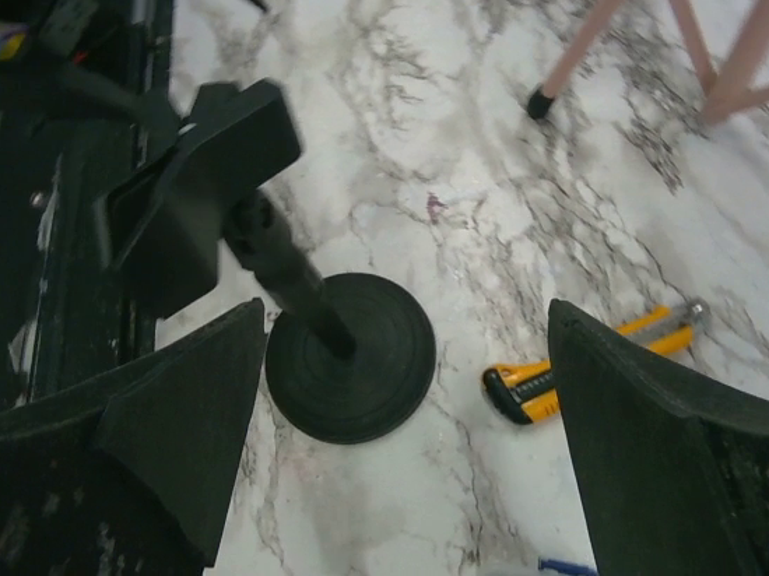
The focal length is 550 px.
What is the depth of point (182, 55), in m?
0.506
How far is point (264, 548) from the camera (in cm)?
31.0
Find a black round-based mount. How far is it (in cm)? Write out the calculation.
Position in the image: (339, 400)
Edges: (284, 415), (420, 305)
Span in pixels = sqrt((420 - 284)**2 + (415 - 305)**2) = 175 px
Real span ~ 10.7 cm
Depth = focal length * real span / span in pixels = 550 * 10.7 / 175 = 33.6 cm
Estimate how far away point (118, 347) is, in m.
0.378
